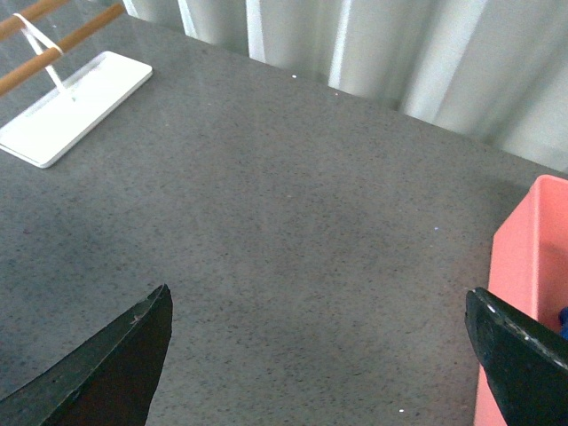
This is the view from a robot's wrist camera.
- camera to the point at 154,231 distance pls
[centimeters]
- That's 44.3 cm.
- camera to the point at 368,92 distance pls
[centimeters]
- That's 59.1 cm.
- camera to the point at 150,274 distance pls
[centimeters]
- That's 41.1 cm.
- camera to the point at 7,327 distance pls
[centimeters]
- That's 37.9 cm.
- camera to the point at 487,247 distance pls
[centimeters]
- That's 42.9 cm.
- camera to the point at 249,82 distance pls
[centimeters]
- That's 60.0 cm.
